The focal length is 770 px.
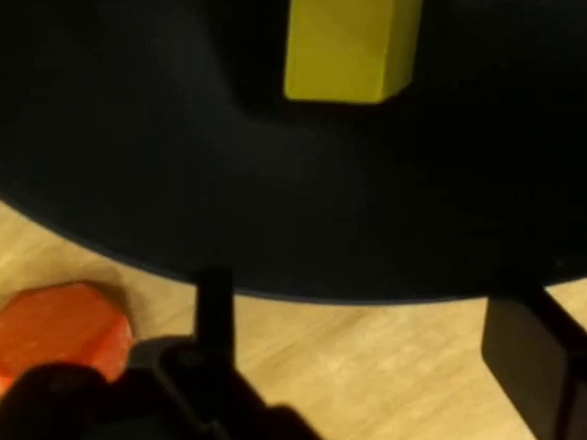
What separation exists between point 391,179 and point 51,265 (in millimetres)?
97

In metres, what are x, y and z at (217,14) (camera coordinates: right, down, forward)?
(-0.017, -0.045, 0.171)

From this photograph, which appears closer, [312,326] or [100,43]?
[100,43]

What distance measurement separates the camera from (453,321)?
247 mm

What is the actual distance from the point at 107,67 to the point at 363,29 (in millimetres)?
54

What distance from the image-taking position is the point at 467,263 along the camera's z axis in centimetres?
15.9

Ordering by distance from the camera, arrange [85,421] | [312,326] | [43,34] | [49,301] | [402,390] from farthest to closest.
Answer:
[402,390]
[312,326]
[49,301]
[43,34]
[85,421]

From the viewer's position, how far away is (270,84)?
6.95 inches

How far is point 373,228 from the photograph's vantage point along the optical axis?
16.3 centimetres

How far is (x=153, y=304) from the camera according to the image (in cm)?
22.1

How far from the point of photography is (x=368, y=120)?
17.6 centimetres

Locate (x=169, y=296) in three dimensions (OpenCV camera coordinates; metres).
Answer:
(-0.036, 0.022, 0.221)

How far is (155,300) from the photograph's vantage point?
22.1 cm

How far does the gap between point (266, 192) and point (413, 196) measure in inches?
1.23

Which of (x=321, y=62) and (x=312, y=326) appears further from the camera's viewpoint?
(x=312, y=326)

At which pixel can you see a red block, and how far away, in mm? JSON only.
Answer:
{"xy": [54, 336], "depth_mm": 192}

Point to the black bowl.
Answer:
[64,121]

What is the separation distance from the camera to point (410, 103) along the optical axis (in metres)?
0.175

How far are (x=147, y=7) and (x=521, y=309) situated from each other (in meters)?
0.099
